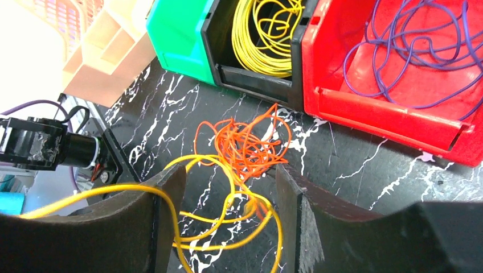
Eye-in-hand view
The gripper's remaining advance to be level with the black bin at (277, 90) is 0.099 m.
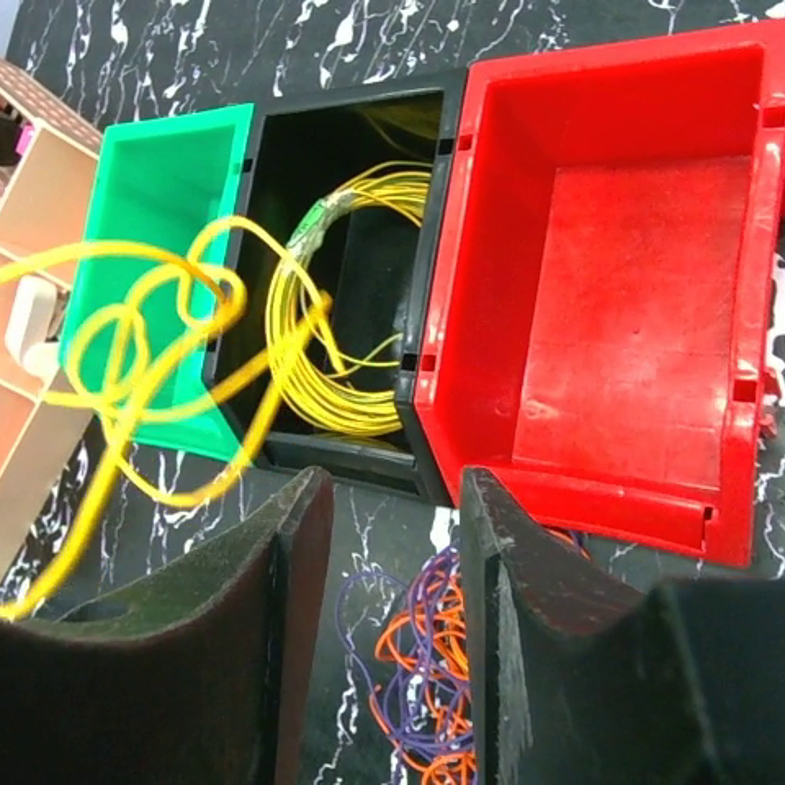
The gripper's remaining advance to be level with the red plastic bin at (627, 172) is 0.203 m.
